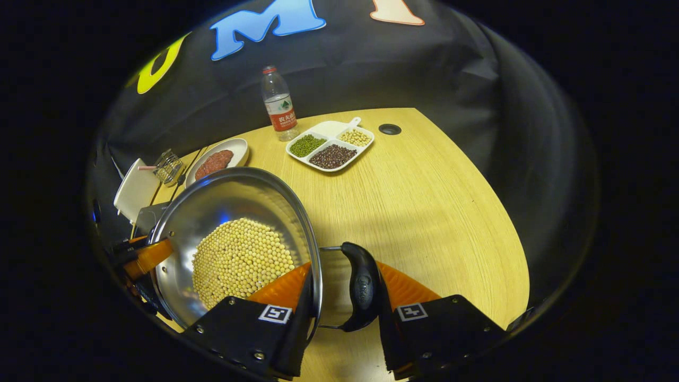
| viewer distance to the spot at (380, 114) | 17.4 inches |
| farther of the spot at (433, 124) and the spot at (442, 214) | The spot at (433, 124) |
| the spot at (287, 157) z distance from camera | 14.0 inches |
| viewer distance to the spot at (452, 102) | 15.4 inches |
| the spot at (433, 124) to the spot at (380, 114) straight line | 6.2 inches |
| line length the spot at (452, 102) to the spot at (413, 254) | 21.9 inches |
